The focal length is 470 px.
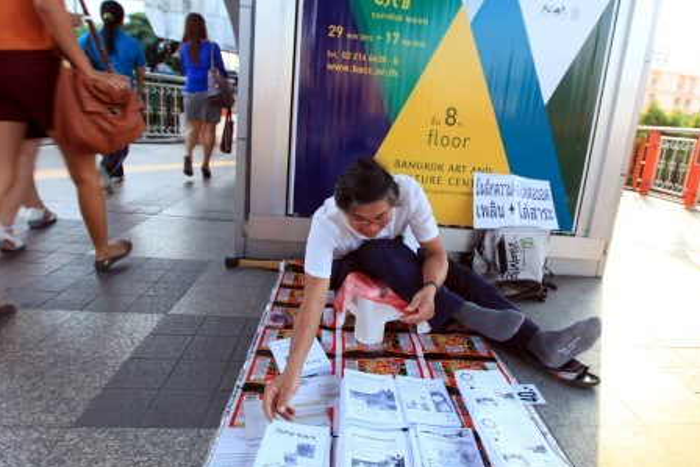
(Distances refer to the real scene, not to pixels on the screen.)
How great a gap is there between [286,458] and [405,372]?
71 cm

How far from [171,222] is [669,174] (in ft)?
27.0

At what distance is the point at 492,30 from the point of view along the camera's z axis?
300 cm

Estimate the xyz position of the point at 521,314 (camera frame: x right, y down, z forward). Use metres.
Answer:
(0.77, 0.36, 2.03)

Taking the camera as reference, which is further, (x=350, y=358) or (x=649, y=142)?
(x=649, y=142)

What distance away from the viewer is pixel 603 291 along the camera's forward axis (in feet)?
10.6

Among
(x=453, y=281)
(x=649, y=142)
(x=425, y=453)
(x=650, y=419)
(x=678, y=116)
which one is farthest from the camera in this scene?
(x=678, y=116)

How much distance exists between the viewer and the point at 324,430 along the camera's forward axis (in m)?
1.57

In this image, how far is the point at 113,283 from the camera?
9.46 feet

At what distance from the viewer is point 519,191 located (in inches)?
129

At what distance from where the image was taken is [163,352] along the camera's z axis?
2.18 metres

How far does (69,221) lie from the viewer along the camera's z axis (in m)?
4.04

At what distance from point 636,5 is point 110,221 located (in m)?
4.41

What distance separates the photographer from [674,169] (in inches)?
304

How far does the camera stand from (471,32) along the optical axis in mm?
2990

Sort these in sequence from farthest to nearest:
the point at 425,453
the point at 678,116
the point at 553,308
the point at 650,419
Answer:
the point at 678,116, the point at 553,308, the point at 650,419, the point at 425,453

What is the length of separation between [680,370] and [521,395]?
1.02 m

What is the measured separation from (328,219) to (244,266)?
4.64 feet

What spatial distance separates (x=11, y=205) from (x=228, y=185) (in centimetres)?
332

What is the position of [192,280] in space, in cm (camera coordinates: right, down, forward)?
(-95, 28, 301)

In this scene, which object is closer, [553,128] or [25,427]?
[25,427]

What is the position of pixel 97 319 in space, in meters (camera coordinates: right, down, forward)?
(-1.22, 0.42, 2.44)

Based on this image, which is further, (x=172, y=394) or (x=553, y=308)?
(x=553, y=308)
